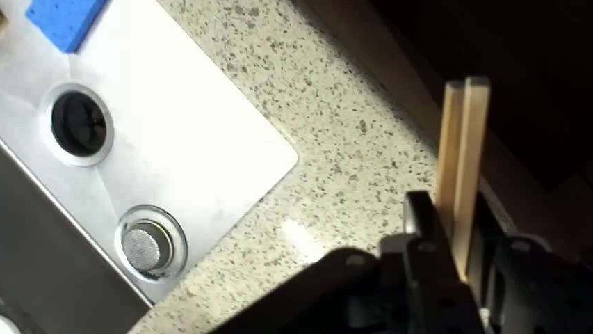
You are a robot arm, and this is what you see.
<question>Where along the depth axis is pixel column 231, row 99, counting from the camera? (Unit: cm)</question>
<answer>Approx. 64cm</answer>
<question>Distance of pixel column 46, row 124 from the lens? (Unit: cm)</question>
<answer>Approx. 74cm</answer>
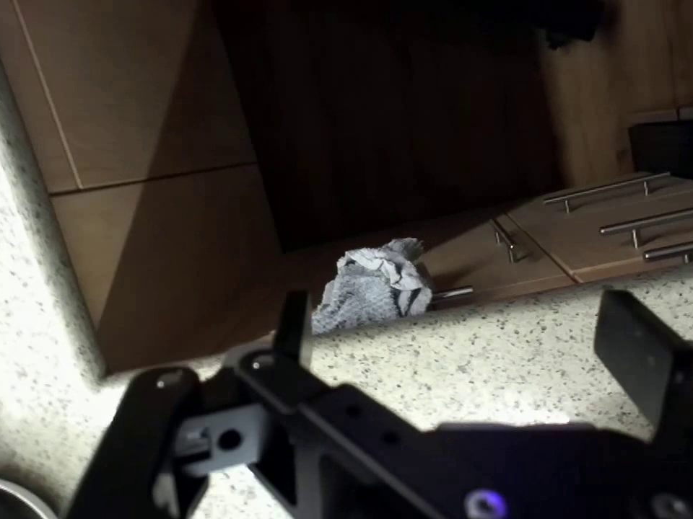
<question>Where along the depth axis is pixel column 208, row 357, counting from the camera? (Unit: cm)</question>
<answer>Approx. 50cm</answer>
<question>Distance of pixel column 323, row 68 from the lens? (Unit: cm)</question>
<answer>Approx. 121cm</answer>
